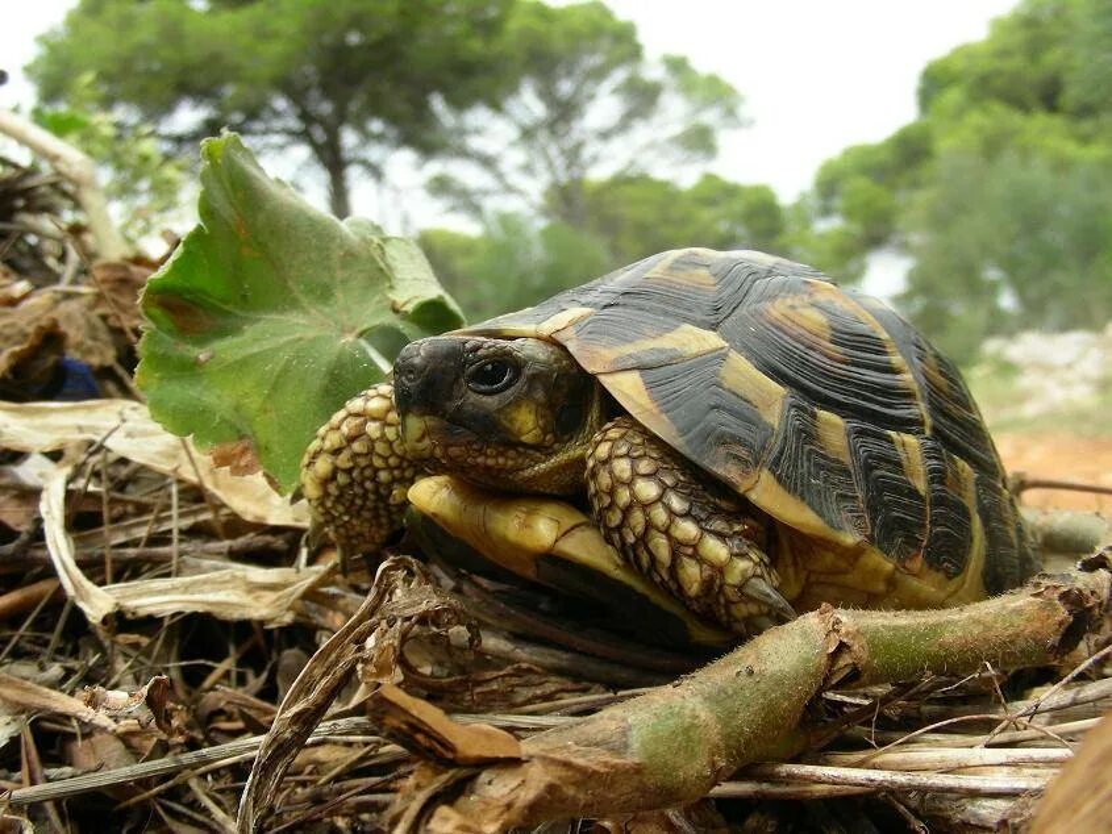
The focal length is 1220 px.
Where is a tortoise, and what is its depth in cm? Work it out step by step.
Position in the image: (703, 438)
Edges: (350, 401), (1003, 480)
Size in pixels = √((1003 − 350)² + (480 − 401)²) = 658 px
True size ≈ 12.8 cm
Depth = focal length × true size / size in pixels = 1220 × 12.8 / 658 = 23.7 cm
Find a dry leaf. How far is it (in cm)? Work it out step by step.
Position in the image: (174, 589)
Edges: (48, 550), (292, 608)
Size in pixels = √((292 − 48)² + (608 − 550)²) = 251 px
True size ≈ 5.1 cm
Depth = focal length × true size / size in pixels = 1220 × 5.1 / 251 = 24.8 cm
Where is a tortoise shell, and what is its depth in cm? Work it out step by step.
Position in the image: (799, 407)
Edges: (586, 284), (1032, 557)
Size in pixels = √((1032 − 586)² + (557 − 284)²) = 523 px
True size ≈ 10.4 cm
Depth = focal length × true size / size in pixels = 1220 × 10.4 / 523 = 24.3 cm
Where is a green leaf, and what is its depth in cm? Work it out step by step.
Position in the image: (275, 313)
Edges: (157, 418), (375, 226)
Size in pixels = √((375 − 157)² + (418 − 226)²) = 290 px
True size ≈ 6.8 cm
Depth = focal length × true size / size in pixels = 1220 × 6.8 / 290 = 28.6 cm
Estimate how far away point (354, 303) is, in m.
0.30
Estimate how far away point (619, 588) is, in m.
0.23
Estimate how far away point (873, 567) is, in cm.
23.1
